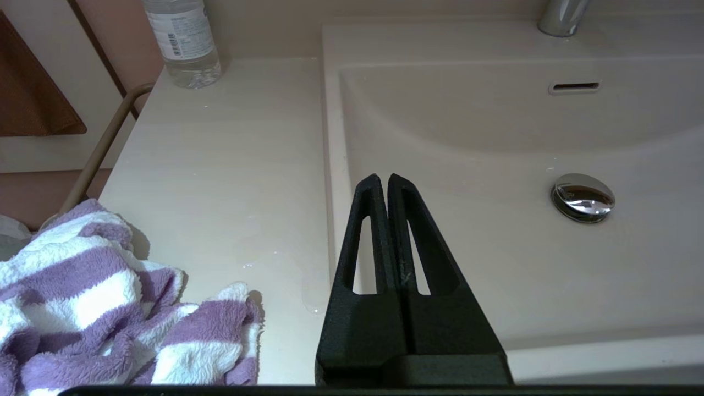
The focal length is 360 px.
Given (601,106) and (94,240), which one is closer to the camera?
(94,240)

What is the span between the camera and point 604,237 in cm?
39.1

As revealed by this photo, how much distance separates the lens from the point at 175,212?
31.5 centimetres

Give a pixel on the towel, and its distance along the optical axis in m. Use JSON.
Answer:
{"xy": [105, 308], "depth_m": 0.216}

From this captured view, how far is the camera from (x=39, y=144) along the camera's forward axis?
1.802ft

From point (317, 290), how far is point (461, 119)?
0.293 meters

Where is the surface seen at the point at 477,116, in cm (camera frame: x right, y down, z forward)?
(15.6, -10.9, 44.6)

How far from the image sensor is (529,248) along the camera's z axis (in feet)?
1.244

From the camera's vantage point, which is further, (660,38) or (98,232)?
(660,38)

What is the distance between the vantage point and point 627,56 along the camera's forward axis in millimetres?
418

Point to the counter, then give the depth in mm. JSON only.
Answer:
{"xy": [230, 165], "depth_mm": 360}

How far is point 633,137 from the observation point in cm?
46.6

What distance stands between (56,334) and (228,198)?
16.2cm

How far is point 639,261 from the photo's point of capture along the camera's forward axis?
1.207ft

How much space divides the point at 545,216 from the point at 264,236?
0.317 meters

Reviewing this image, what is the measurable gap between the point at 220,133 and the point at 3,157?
443 mm

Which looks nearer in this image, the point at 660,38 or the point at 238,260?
the point at 238,260

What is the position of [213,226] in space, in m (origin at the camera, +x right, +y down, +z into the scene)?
(-0.122, 0.020, 0.310)

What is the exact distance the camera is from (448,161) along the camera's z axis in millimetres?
458
